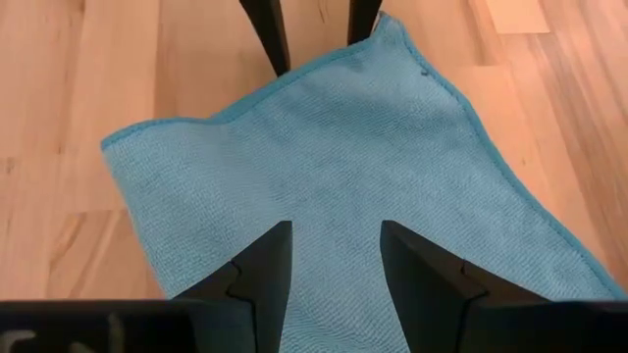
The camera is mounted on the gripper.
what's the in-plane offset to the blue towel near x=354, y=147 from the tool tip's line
Right 0.6 inches, then up 0.2 inches
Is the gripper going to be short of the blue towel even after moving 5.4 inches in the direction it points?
No
